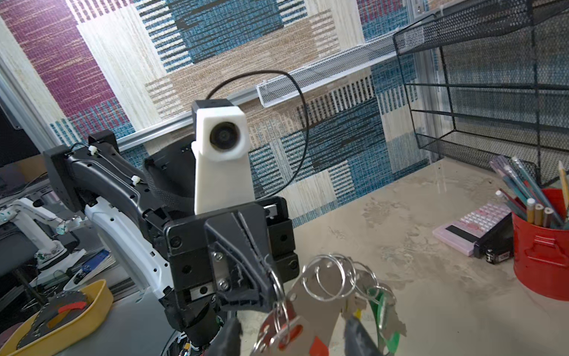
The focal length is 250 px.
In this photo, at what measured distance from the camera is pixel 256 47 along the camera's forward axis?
67.9 cm

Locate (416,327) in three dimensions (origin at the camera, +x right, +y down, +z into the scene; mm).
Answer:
(206, 217, 378)

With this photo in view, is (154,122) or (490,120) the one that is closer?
(490,120)

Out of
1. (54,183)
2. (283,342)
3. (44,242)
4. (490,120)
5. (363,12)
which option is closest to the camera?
(283,342)

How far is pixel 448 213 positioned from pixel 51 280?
1.502m

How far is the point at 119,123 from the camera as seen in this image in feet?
2.244

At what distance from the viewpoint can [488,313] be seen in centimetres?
35.3

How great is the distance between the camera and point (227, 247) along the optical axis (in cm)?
17.0

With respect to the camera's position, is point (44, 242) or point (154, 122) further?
point (44, 242)

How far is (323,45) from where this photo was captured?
0.700m

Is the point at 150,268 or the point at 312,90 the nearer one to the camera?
the point at 150,268

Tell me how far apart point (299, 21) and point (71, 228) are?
1.249 meters

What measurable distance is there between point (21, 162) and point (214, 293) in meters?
0.872

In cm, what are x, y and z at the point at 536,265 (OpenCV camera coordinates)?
(35.1, 11.4, 33.2)

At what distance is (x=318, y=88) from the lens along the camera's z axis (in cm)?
73.2

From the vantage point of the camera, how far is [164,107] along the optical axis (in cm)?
68.8

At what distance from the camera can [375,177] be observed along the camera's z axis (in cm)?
83.7

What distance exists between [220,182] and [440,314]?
15.65 inches

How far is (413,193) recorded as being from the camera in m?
0.679

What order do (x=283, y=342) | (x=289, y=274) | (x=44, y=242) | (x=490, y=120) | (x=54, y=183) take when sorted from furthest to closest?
(x=44, y=242), (x=490, y=120), (x=54, y=183), (x=289, y=274), (x=283, y=342)

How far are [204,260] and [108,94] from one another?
0.661m

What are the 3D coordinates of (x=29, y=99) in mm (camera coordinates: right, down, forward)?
(-621, -179, 640)

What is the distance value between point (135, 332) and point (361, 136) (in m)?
0.796
